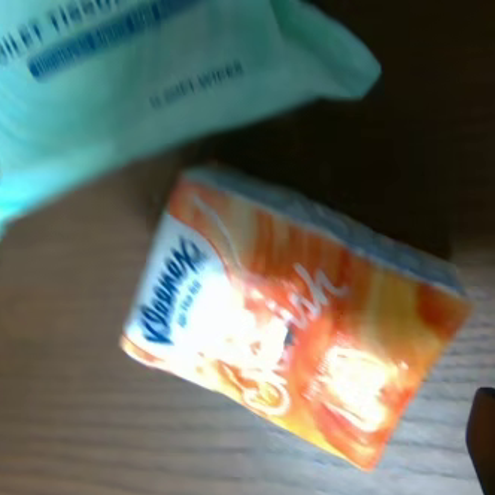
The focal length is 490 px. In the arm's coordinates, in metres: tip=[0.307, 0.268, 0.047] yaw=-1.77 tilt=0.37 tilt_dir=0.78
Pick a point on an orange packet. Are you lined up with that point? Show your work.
Orange packet: at (295, 312)
Where the gripper would land: (246, 384)
Gap right in the image ≈ 0.012 m
Gap up in the image ≈ 0.020 m
Image right, in the arm's axes = (cos(yaw), sin(yaw)) = (cos(-1.77), sin(-1.77)) = (-0.198, -0.980)
Image up, in the arm's axes = (-sin(yaw), cos(yaw)) = (0.980, -0.198)
Move = gap right × image right + gap up × image up = 0.012 × (-0.198, -0.980) + 0.020 × (0.980, -0.198) = (0.017, -0.016) m
Target = tip + move = (0.307, 0.268) + (0.017, -0.016) = (0.324, 0.252) m
Length of the move = √(0.017² + (-0.016)²) = 0.023 m
Lined up (within 0.02 m)? 0.023 ≥ 0.02, so no
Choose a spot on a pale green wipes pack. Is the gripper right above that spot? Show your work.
Pale green wipes pack: at (41, 90)
Where the gripper would land: (246, 384)
Gap right in the image ≈ -0.052 m
Gap up in the image ≈ 0.070 m
Image right, in the arm's axes = (cos(yaw), sin(yaw)) = (cos(-1.77), sin(-1.77)) = (-0.198, -0.980)
Image up, in the arm's axes = (-sin(yaw), cos(yaw)) = (0.980, -0.198)
Move = gap right × image right + gap up × image up = -0.052 × (-0.198, -0.980) + 0.070 × (0.980, -0.198) = (0.079, 0.037) m
Target = tip + move = (0.307, 0.268) + (0.079, 0.037) = (0.386, 0.305) m
Length of the move = √(0.079² + 0.037²) = 0.087 m
Lined up (within 0.02 m)? 0.087 ≥ 0.02, so no
